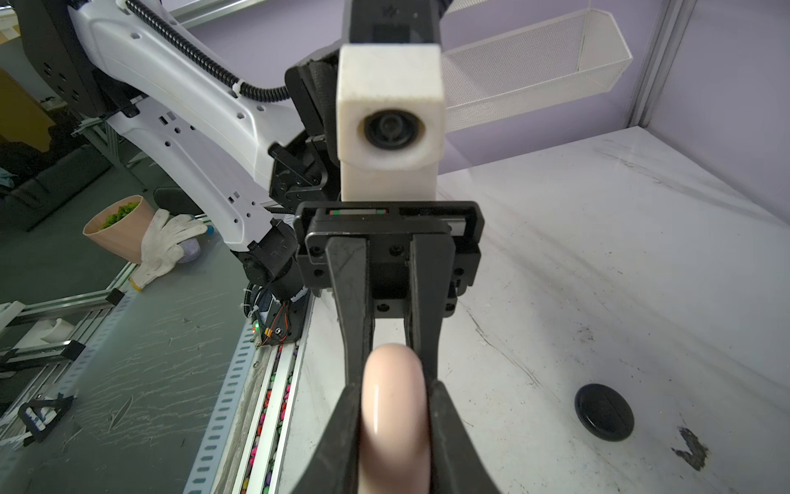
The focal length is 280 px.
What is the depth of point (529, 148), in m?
0.668
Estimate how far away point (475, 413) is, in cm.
32.5
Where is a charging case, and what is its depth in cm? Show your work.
Pixel: (390, 411)
Opposite edges: (360, 418), (428, 419)
Span in the image = √((428 - 360)² + (419 - 418)²) = 68 px
Actual span ≈ 1.9 cm
Distance from the camera = focal length × actual span / span in the image = 280 × 1.9 / 68 = 7.8 cm
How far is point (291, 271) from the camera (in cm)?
47.2
